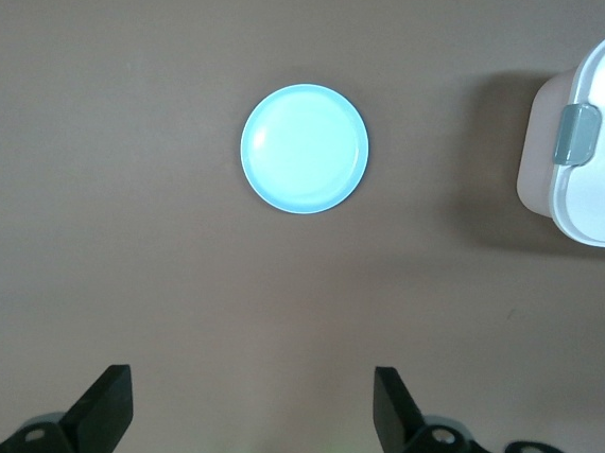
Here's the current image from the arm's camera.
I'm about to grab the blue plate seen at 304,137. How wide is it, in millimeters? About 184 millimeters across.
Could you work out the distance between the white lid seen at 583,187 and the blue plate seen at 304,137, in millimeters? About 351 millimeters apart.
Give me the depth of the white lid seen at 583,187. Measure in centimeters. I'd estimate 45.4 centimeters.
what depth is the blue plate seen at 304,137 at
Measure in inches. It's roughly 24.0 inches from the lens.
